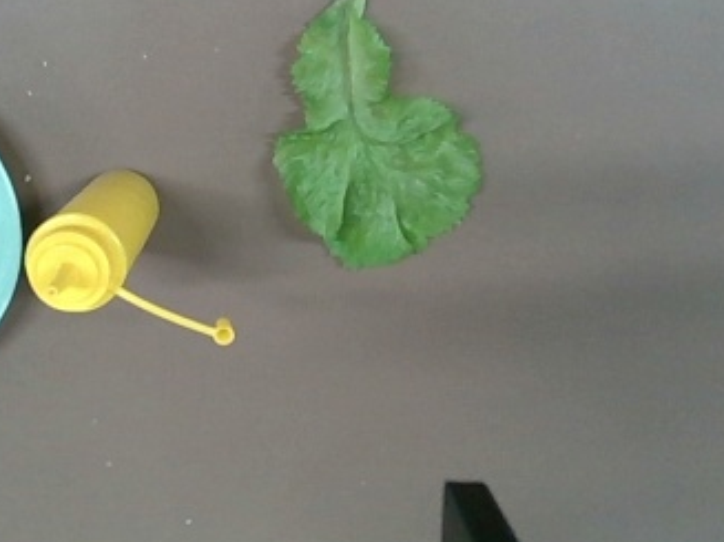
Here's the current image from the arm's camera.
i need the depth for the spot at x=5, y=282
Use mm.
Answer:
about 505 mm
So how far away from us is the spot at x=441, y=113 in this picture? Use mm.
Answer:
about 509 mm
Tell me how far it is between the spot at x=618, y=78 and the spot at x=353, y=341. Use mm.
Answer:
about 233 mm
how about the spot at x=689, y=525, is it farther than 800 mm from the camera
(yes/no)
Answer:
no
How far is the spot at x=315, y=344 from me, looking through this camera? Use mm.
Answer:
about 563 mm
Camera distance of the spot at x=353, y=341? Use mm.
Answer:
about 566 mm
